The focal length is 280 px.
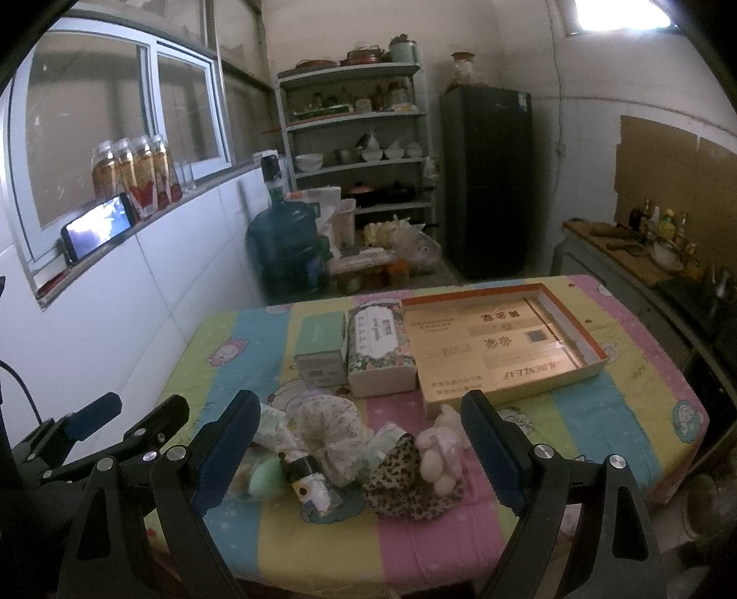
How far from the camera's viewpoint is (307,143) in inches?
74.48

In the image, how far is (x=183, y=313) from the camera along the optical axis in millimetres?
549

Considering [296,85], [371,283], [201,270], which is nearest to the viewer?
[201,270]

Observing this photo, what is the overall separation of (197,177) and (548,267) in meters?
2.33

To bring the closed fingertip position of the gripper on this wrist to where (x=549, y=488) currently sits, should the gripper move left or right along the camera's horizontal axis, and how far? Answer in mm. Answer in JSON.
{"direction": "right", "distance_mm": 51}

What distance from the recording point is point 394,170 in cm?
199.6

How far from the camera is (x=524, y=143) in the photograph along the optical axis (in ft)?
4.77

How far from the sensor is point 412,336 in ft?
1.49

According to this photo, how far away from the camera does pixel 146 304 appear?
42.6cm

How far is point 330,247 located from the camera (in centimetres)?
140.9

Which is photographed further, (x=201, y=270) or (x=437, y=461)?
(x=201, y=270)

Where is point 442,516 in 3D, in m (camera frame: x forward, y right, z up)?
(0.227, 0.081, -0.203)

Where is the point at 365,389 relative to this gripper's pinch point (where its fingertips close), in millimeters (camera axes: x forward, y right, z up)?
(230, 2, -58)

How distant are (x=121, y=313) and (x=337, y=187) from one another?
116.5 cm

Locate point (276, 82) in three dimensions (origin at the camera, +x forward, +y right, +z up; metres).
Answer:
(1.332, -0.569, 1.530)

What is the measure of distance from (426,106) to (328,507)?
2095 mm

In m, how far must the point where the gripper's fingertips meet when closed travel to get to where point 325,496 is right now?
0.16

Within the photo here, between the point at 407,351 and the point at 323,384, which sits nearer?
the point at 407,351

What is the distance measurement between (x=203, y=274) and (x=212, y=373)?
33.9 cm

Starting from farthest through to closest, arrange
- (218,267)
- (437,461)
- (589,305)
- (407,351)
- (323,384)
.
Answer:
1. (218,267)
2. (589,305)
3. (323,384)
4. (407,351)
5. (437,461)

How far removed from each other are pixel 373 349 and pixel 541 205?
2.20 m

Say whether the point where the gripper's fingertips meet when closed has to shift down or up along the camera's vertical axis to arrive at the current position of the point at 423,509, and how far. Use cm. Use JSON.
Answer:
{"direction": "down", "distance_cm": 14.7}

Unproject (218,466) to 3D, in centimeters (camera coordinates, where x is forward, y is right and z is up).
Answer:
(7.5, -4.8, -5.0)

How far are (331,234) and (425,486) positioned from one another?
1.33m

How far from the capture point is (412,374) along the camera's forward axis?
34.8 centimetres

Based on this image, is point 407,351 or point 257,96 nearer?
point 407,351

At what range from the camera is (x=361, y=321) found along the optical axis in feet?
1.36
